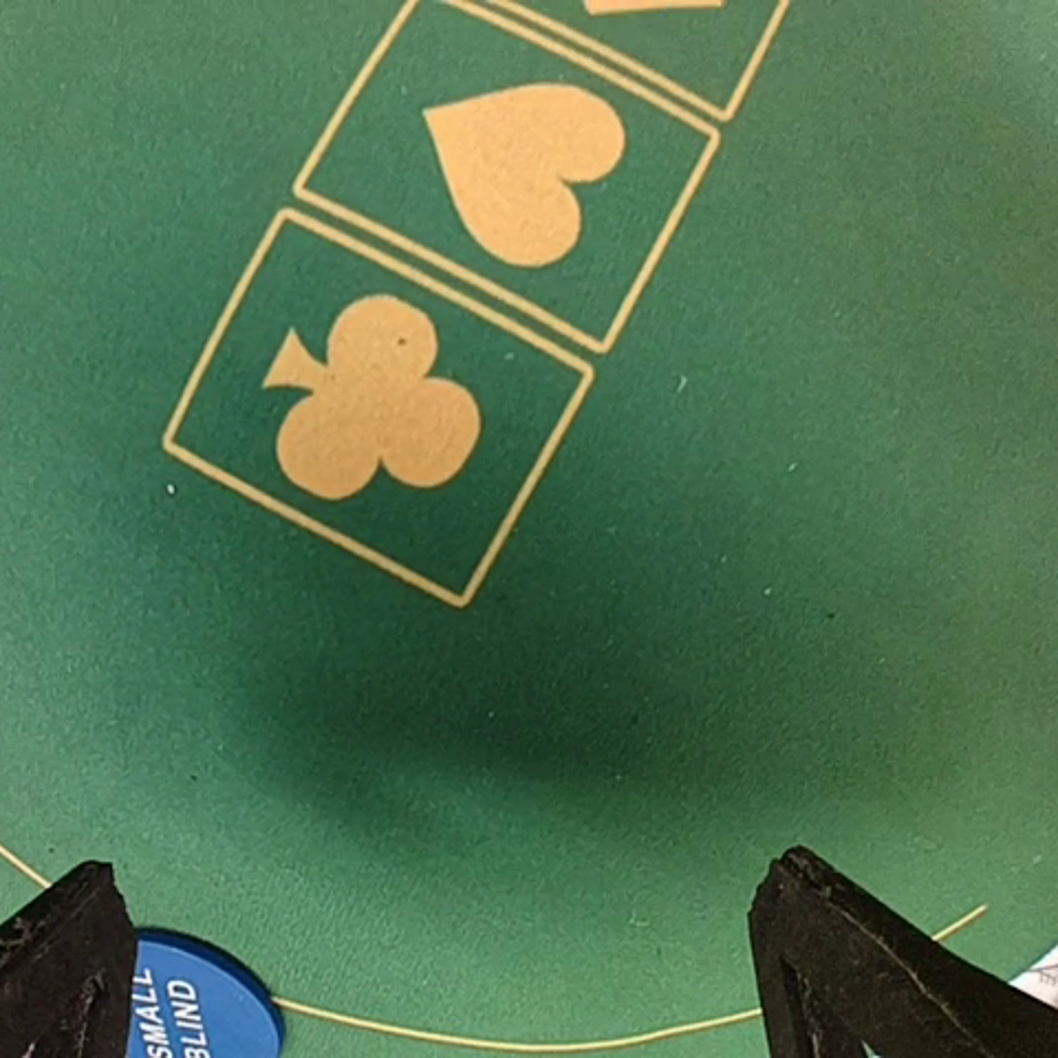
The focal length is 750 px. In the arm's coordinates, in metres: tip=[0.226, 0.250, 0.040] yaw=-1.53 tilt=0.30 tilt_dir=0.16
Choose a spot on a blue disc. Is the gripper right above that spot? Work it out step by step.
Blue disc: at (201, 1003)
Spot straight below the gripper: (447, 801)
Error right in the picture ≈ -0.052 m
Error up in the picture ≈ -0.053 m
Picture right, in the arm's axes = (cos(yaw), sin(yaw)) = (cos(-1.53), sin(-1.53)) = (0.041, -0.999)
Picture up, in the arm's axes = (-sin(yaw), cos(yaw)) = (0.999, 0.041)
Move = error right * picture right + error up * picture up = -0.052 * (0.041, -0.999) + (-0.053) * (0.999, 0.041) = (-0.055, 0.050) m
Target = tip + move = (0.226, 0.250) + (-0.055, 0.050) = (0.171, 0.300) m
Distance to move = sqrt((-0.055)^2 + 0.050^2) = 0.074 m
Lined up (within 0.02 m)? 0.074 >= 0.02, so no
